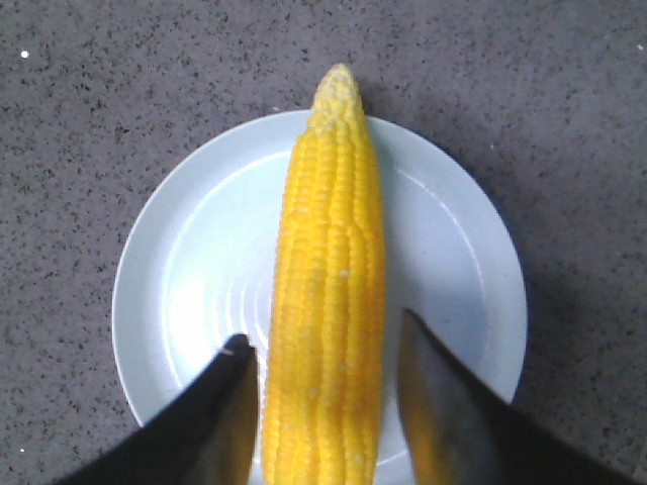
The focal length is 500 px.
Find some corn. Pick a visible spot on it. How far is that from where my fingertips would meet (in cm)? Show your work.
Where the fingertips would meet: pixel (333, 367), depth ≈ 11.7 cm
Corn: pixel (325, 361), depth ≈ 17.9 cm
Ahead = object depth - fingertip depth = 17.9 - 11.7 = 6.2 cm
Right of the fingertips ≈ -0.1 cm
Down from the fingertips ≈ 1.5 cm
Straight-line distance = √(ahead² + right² + down²) = √(6.2² + (-0.1)² + 1.5²) = 6.4 cm
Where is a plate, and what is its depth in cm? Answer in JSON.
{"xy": [196, 265], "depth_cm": 24.6}
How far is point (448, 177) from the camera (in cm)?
22.1
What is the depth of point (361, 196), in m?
0.195
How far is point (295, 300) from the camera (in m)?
0.186
